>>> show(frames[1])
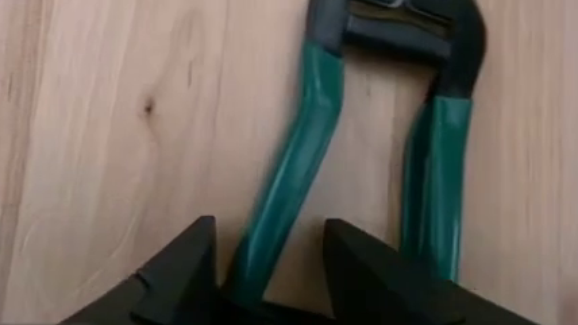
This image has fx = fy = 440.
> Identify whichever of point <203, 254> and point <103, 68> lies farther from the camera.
point <103, 68>
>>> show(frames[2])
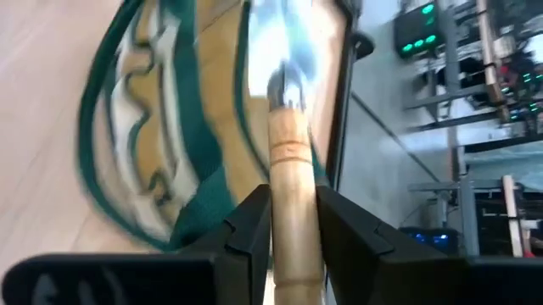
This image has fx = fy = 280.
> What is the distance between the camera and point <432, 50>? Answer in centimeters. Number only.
332.5
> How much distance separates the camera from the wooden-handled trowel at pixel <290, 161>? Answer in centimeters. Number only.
9.7
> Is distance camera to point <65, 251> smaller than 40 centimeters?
yes
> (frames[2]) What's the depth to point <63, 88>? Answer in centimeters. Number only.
20.9
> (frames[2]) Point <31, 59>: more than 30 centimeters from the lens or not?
no
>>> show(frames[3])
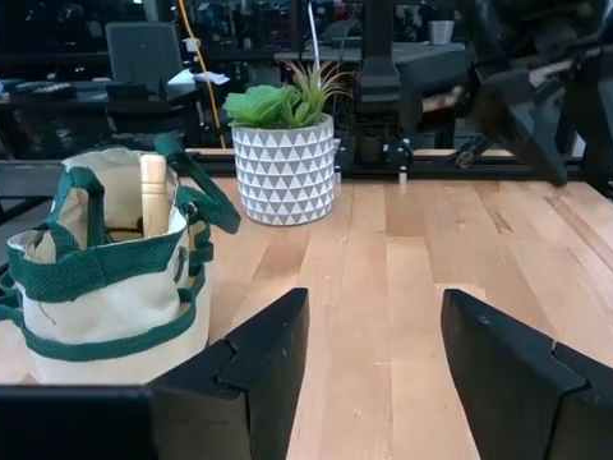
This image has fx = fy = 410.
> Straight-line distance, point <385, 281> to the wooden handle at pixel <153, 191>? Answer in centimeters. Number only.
24.5
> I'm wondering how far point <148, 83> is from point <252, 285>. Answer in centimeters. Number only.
202.8
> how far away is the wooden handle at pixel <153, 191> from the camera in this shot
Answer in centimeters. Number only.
28.8
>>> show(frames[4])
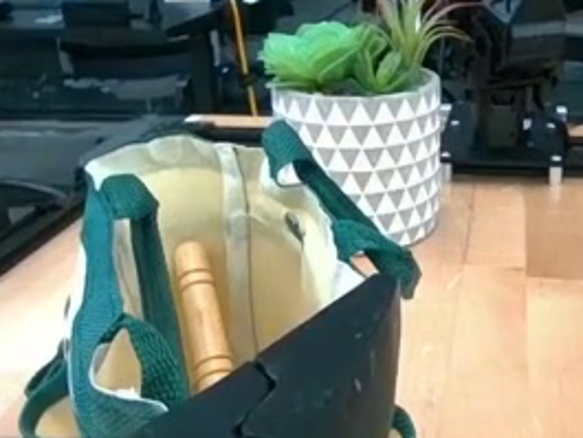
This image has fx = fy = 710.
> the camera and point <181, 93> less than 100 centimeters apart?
no
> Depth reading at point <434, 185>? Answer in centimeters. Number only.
57.1
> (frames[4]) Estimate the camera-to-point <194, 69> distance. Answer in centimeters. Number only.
257.6
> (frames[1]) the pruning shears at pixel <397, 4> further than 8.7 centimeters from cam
yes
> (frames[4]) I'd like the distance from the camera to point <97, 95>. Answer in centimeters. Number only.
373.8
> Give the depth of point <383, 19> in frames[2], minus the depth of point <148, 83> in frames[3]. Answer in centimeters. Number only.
101.6
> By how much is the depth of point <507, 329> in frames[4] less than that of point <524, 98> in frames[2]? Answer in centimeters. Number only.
221.2
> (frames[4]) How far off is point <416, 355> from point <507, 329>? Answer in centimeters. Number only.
6.6
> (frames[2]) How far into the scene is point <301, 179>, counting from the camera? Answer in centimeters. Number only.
9.5
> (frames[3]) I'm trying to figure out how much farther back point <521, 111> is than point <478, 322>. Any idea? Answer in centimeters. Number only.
18.4
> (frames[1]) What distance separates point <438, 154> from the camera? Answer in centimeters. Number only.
10.6
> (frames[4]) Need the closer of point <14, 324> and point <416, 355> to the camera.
point <416, 355>
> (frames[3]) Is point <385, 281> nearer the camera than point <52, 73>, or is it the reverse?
point <385, 281>
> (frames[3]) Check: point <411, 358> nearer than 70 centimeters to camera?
yes
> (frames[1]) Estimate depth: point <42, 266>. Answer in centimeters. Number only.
10.1
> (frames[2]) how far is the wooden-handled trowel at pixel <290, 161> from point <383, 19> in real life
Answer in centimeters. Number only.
366.5
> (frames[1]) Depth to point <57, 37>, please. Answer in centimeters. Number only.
10.8
